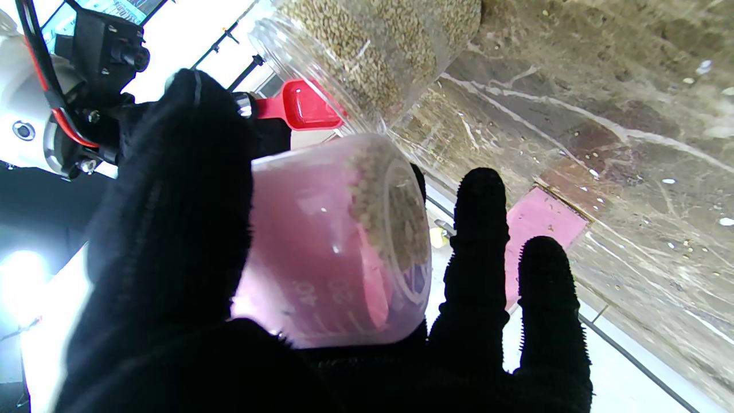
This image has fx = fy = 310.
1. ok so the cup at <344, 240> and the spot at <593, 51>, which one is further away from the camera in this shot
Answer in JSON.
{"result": "spot at <593, 51>"}
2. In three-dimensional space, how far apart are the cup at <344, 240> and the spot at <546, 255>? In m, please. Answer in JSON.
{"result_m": 0.093}
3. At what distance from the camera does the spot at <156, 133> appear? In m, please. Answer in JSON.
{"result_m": 0.060}
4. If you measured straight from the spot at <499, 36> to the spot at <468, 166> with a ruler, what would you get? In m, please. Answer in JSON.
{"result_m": 0.205}
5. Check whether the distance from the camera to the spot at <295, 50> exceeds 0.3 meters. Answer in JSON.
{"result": false}
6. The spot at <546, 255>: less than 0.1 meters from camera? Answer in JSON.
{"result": false}
